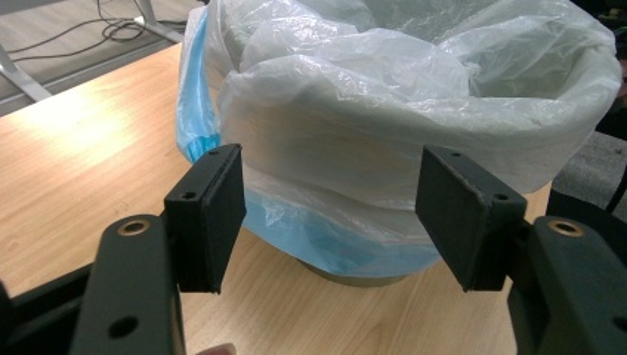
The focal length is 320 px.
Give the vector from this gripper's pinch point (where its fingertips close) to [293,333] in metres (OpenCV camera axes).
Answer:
(-0.020, 0.128, 0.146)

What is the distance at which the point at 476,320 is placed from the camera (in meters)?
0.270

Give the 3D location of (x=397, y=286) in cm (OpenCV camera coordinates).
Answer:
(7.4, 9.7, 28.5)

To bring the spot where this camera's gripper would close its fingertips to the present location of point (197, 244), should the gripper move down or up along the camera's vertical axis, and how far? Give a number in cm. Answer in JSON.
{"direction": "down", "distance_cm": 2.1}

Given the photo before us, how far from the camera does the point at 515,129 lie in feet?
0.484

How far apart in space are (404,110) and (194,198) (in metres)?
0.098

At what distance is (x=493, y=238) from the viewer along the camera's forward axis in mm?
78

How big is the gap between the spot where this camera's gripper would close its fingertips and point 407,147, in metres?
0.064

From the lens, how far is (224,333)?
9.83 inches

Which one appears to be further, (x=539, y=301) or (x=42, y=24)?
(x=42, y=24)

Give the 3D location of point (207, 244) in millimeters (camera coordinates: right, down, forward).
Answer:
(-26, 17, 80)

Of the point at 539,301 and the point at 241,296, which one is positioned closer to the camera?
the point at 539,301

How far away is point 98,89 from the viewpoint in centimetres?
45.2

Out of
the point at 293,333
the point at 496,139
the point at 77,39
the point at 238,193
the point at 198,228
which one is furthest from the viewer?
the point at 77,39

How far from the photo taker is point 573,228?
0.236 ft

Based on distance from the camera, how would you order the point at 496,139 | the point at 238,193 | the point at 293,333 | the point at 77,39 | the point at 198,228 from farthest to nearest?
the point at 77,39 > the point at 293,333 > the point at 496,139 > the point at 238,193 > the point at 198,228

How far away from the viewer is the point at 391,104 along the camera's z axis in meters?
0.138

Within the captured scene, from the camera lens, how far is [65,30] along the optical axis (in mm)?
1837

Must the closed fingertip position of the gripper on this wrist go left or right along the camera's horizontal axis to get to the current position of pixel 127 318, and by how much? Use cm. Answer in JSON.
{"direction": "left", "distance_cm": 3.5}

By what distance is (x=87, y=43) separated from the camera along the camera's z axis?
175.7 cm

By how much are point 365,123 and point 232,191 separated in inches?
2.79

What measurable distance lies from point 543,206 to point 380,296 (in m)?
0.226

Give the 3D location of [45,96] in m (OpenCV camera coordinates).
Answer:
(-1.152, -0.346, 1.366)

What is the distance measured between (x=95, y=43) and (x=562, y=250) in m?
2.245

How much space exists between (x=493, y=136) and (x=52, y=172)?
0.417 m

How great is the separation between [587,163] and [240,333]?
5.347 feet

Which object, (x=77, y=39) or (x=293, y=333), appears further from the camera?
(x=77, y=39)
